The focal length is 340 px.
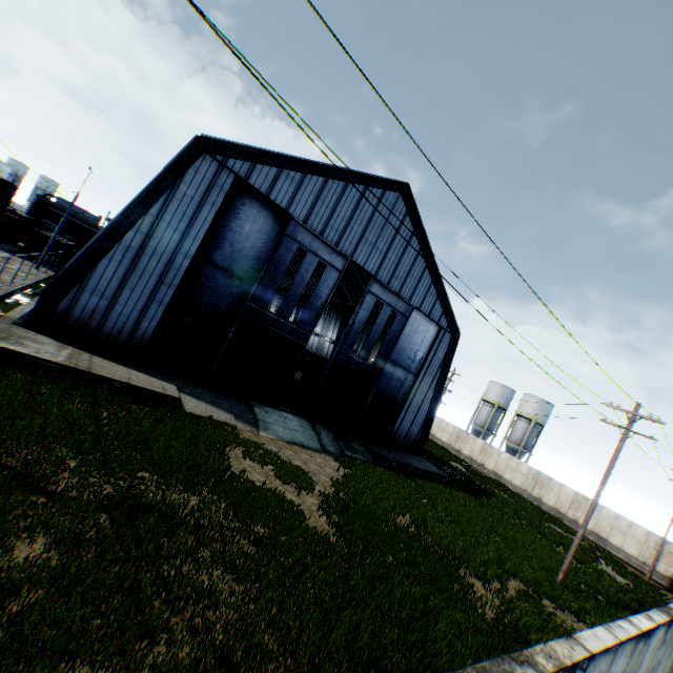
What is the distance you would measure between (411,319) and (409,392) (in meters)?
6.02

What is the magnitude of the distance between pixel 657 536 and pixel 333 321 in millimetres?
38439

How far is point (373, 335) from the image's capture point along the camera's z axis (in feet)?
78.2

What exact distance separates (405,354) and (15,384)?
2192cm

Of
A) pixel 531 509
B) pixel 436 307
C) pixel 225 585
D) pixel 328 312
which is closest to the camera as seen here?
pixel 225 585

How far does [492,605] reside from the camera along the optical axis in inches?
466

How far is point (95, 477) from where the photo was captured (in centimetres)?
829

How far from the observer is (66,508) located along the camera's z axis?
6.86m

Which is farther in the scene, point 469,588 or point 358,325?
point 358,325

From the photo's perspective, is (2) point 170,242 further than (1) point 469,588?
Yes

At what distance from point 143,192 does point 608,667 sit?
1916 centimetres

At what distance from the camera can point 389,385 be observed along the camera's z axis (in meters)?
26.0

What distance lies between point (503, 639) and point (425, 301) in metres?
20.0

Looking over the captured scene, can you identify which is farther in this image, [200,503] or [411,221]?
[411,221]

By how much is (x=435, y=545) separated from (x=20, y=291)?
26.9 m

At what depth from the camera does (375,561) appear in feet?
34.8

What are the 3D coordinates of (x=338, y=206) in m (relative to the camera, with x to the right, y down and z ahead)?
(0.10, -7.86, 20.36)

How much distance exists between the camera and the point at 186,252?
16625mm

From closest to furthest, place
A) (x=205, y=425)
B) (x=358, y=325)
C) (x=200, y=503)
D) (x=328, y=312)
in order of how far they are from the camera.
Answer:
(x=200, y=503) < (x=205, y=425) < (x=358, y=325) < (x=328, y=312)

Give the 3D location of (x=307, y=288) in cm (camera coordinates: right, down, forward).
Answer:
(-433, -716, 5038)

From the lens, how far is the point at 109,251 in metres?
14.9

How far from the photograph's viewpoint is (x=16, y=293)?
21094 millimetres

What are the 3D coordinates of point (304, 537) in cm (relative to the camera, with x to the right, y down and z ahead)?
(-94, 589, 984)
